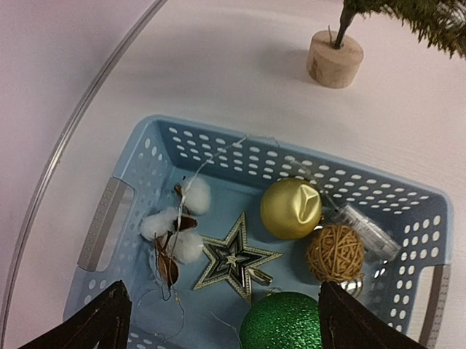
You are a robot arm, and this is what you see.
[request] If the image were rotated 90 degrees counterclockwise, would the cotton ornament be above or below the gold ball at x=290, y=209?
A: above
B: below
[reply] B: below
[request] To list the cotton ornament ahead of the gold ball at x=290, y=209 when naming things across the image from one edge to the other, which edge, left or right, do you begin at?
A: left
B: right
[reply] A: left
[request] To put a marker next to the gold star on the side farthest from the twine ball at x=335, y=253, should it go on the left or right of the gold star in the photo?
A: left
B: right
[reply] A: left
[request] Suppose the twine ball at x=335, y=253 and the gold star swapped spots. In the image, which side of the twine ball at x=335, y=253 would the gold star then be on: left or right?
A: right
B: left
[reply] A: right
